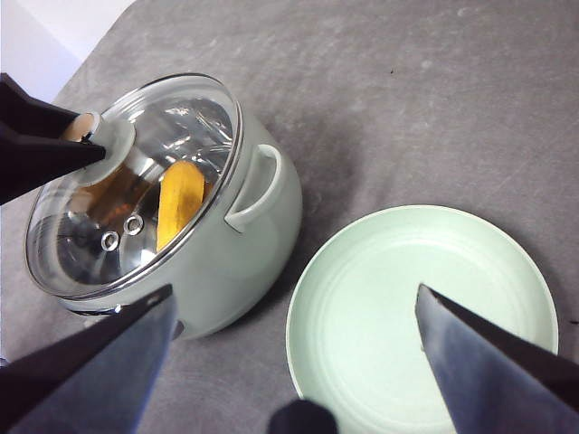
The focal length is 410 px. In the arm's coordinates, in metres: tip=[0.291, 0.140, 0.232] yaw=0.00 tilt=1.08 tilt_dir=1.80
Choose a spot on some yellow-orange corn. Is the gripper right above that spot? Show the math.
Yellow-orange corn: pixel (179, 201)
Where the gripper would land: (412, 424)
Offset right in the image: about -0.181 m
Offset up in the image: about 0.198 m
Image right, in the arm's axes = (cos(yaw), sin(yaw)) = (cos(0.00), sin(0.00)) = (1.000, 0.000)
Image up, in the arm's axes = (-sin(yaw), cos(yaw)) = (0.000, 1.000)
Move = offset right * image right + offset up * image up = -0.181 * (1.000, 0.000) + 0.198 * (0.000, 1.000) = (-0.181, 0.198) m
Goal = tip + move = (0.291, 0.140) + (-0.181, 0.198) = (0.110, 0.338) m
Length of the move = sqrt((-0.181)^2 + 0.198^2) = 0.268 m
Lined up (within 0.02 m)? 0.268 >= 0.02, so no
